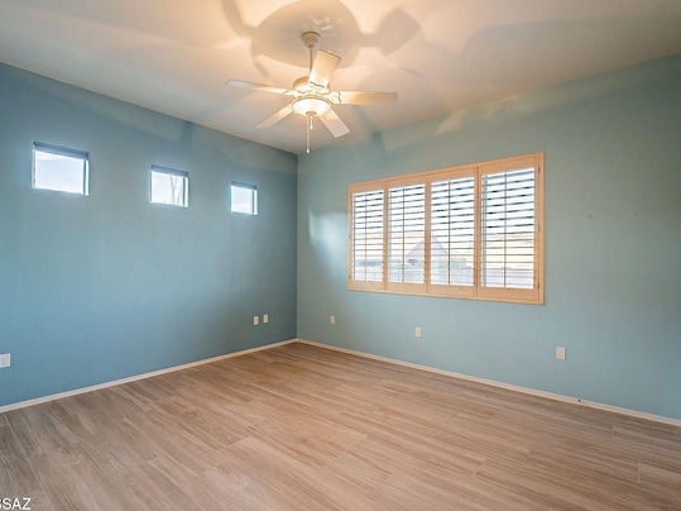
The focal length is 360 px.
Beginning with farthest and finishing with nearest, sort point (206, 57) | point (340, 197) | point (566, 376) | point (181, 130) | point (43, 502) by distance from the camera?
point (340, 197) > point (181, 130) > point (566, 376) > point (206, 57) > point (43, 502)

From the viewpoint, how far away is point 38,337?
314 cm

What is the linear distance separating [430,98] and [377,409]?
10.2 feet

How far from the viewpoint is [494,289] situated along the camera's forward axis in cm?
385

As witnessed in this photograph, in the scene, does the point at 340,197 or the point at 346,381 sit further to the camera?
the point at 340,197

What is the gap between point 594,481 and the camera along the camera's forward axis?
2.21 metres

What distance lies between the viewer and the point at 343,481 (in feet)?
7.02

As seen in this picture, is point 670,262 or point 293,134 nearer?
point 670,262

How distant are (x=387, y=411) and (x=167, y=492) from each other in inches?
71.1

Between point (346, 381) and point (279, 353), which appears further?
point (279, 353)

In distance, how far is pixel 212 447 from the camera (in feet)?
8.12

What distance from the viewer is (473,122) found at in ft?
13.2

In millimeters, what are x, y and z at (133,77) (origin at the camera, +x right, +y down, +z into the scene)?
(-1938, -1654, 3246)

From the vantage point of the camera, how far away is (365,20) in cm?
251

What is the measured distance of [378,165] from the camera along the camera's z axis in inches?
189

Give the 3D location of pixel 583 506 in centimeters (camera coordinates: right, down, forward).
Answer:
(131, 136, 198)

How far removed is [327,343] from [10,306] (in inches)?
144

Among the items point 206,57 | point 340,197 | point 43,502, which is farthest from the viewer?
point 340,197

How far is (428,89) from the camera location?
11.6 ft

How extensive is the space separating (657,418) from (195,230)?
16.1 feet

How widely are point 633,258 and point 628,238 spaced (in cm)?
18

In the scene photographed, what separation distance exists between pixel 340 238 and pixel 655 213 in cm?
336

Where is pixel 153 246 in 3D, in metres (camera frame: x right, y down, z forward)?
(-2.15, -0.11, 3.99)
